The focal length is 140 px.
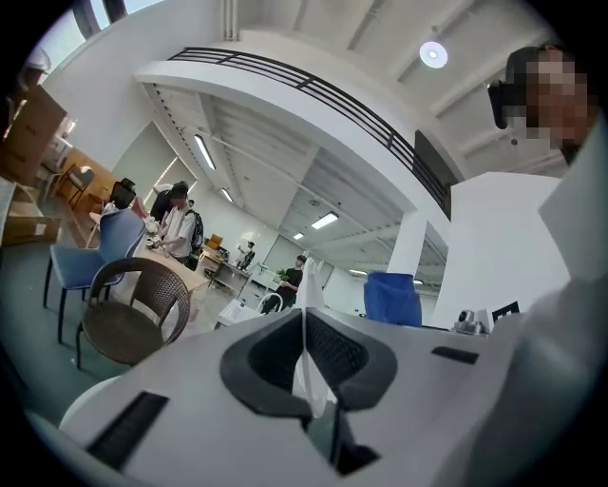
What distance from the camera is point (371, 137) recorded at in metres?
1.357

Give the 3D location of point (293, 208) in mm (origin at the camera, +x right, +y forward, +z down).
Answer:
(-260, 4049, -932)

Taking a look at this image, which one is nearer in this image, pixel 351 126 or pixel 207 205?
pixel 351 126

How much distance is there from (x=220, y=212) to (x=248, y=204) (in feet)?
3.862

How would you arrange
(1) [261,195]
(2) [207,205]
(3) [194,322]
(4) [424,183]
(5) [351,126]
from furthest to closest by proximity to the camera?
(2) [207,205] > (1) [261,195] > (4) [424,183] > (3) [194,322] > (5) [351,126]

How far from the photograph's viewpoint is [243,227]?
17.592 feet

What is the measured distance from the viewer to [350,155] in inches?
52.20

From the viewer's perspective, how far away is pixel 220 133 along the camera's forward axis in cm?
216.7

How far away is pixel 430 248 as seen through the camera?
2.267 metres

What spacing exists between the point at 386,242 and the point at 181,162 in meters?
6.378

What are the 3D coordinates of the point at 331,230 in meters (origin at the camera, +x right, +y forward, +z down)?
(0.850, 4.149, -0.310)

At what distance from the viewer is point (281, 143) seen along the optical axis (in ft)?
6.283

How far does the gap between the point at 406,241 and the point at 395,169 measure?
2.770 feet

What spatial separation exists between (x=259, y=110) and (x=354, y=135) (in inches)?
42.39

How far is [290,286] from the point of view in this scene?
256.1cm

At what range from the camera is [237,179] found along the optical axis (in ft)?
12.730

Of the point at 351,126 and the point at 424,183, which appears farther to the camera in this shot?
the point at 424,183

